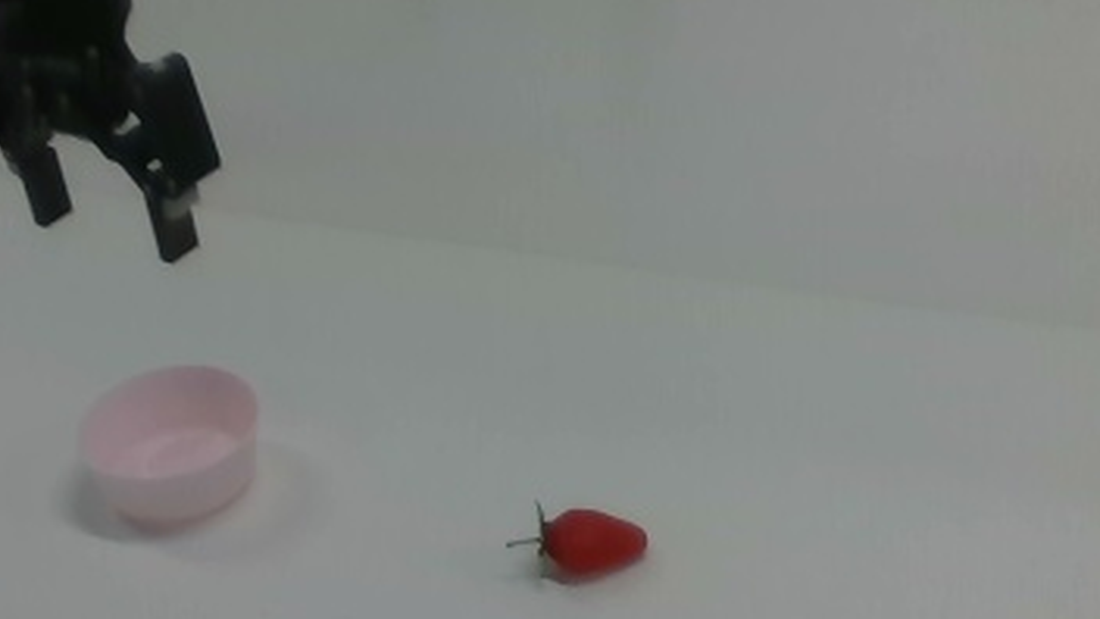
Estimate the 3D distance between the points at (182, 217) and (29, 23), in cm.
11.7
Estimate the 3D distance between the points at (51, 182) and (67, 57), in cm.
10.4
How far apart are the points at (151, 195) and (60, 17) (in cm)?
9.4
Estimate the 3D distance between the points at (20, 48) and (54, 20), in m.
0.022
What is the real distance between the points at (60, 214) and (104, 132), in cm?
10.6
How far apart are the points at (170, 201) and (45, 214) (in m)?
0.103
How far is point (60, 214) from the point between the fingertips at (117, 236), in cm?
4.4
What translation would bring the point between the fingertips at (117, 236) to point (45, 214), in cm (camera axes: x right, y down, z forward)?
-3.9, -1.2, 1.9
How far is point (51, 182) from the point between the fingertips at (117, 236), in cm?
4.9
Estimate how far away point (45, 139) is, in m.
0.958
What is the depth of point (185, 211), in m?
0.902
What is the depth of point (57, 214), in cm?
97.4
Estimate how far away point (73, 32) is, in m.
0.855
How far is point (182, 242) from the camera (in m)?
0.905
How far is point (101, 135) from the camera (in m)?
0.882
